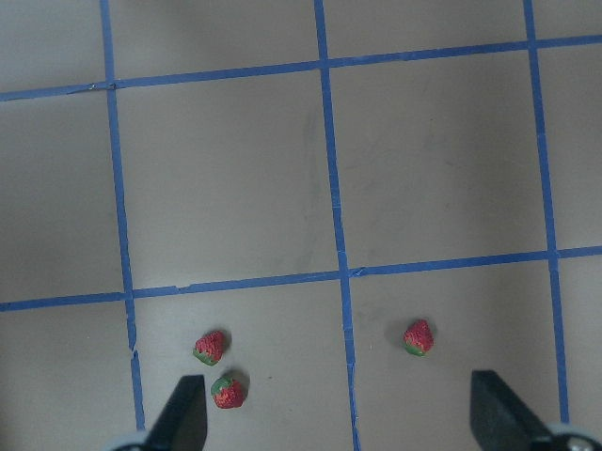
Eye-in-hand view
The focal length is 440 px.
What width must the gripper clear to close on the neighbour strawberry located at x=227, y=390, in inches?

1.4 in wide.

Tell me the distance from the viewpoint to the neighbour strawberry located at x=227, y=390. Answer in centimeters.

Depth: 46.5 cm.

